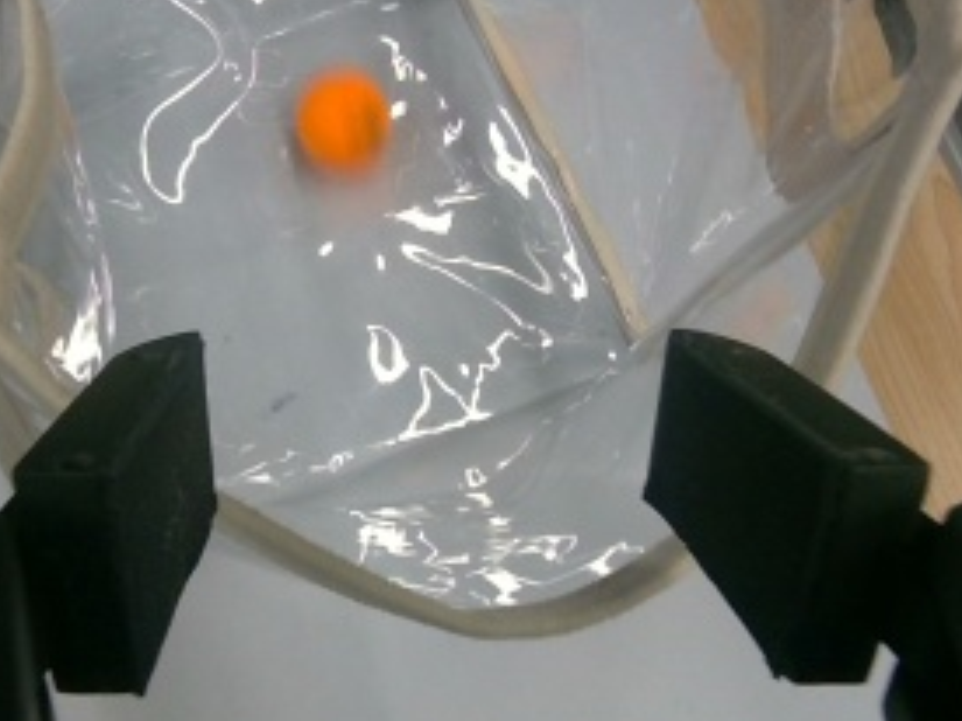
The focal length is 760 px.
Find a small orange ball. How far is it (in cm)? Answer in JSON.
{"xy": [341, 120], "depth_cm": 33.6}
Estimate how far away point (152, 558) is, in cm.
8.1
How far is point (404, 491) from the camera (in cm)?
31.6
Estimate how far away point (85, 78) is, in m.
0.348
